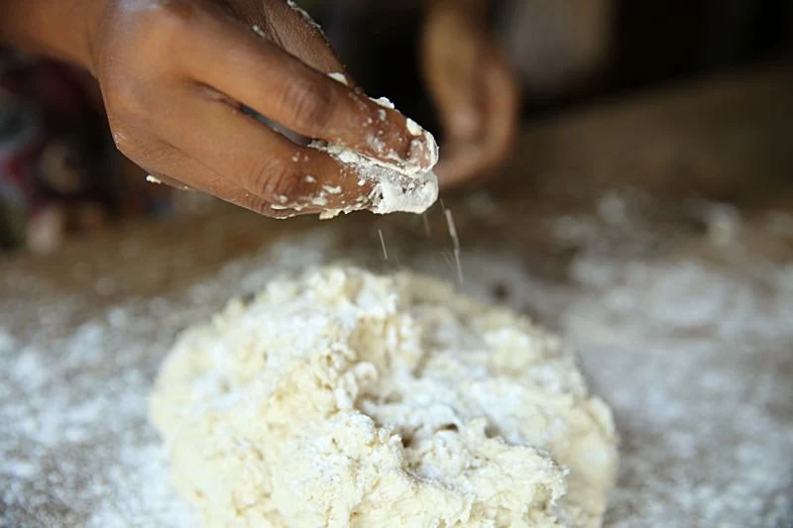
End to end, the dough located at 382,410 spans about 16.0 cm.
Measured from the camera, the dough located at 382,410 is 40.9 cm away.
